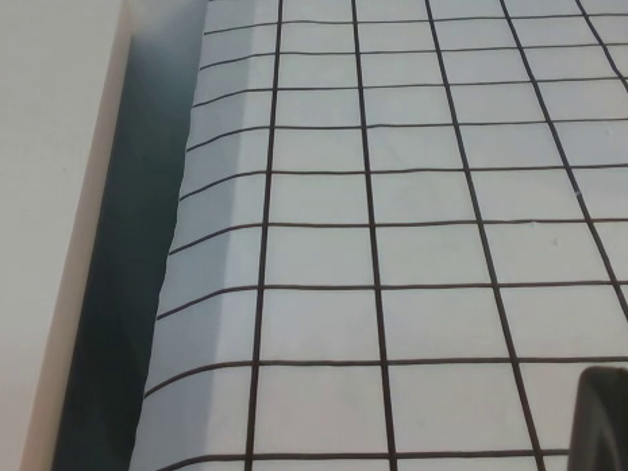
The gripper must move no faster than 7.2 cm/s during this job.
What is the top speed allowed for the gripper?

7.2 cm/s

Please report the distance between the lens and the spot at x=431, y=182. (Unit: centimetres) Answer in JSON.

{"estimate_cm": 43.4}

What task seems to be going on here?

No clear task can be made out, as the gripper is just above a surface and isn't seen holding anything.

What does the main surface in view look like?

It is a white surface with a grid of dark lines, and it curves down at its left edge.

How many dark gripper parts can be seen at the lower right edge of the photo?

There is one dark gripper part at the lower right edge.

